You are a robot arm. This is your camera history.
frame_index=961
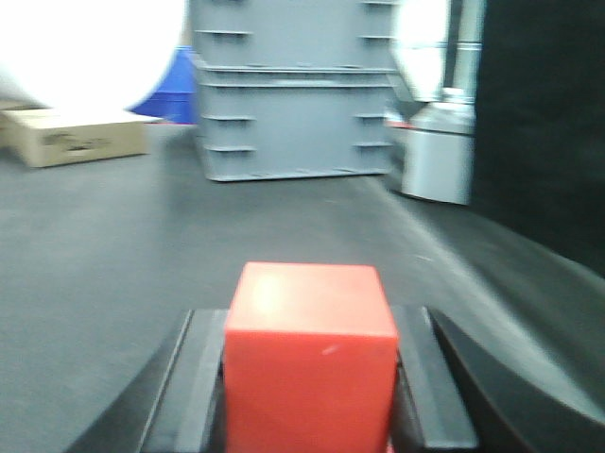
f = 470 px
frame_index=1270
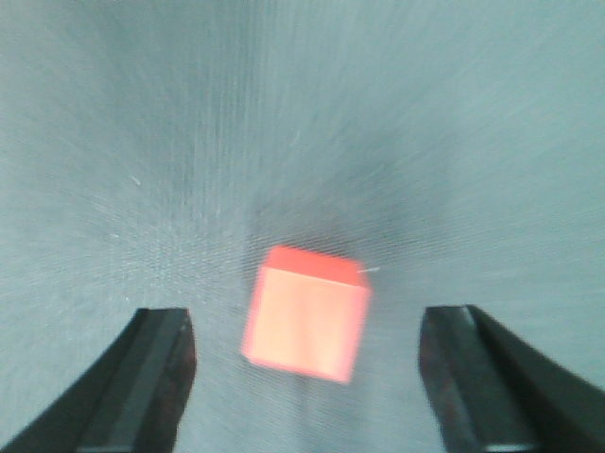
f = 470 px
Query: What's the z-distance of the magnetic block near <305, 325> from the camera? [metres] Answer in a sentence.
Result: It's roughly 0.159 m from the lens.
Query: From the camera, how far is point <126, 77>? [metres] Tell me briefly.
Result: Depth: 0.185 m.
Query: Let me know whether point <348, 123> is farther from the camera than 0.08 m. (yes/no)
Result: yes
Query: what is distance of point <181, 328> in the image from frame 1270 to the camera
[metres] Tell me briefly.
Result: Roughly 0.101 m from the viewpoint.
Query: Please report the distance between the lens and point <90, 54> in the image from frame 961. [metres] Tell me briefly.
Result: Approximately 1.248 m.
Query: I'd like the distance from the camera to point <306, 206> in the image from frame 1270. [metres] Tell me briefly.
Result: 0.189 m or so.
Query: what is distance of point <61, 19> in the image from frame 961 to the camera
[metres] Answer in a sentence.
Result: It's 1.163 m away.
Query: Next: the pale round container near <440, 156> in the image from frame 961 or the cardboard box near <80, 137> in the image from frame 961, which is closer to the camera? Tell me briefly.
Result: Closer: the pale round container
